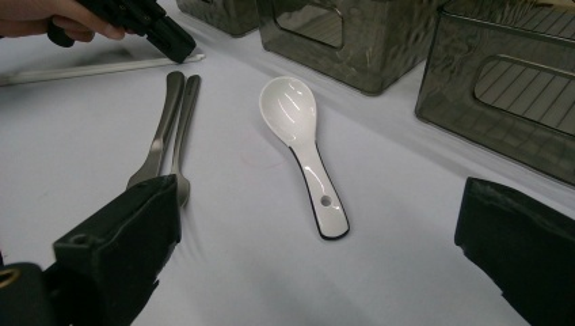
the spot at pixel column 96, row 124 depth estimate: 26.1 cm
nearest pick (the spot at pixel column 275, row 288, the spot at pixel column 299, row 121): the spot at pixel column 275, row 288
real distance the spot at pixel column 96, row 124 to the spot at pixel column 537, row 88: 36.7 cm
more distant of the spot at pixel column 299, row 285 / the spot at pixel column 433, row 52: the spot at pixel column 433, row 52
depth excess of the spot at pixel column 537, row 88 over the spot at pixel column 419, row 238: 7.0 cm
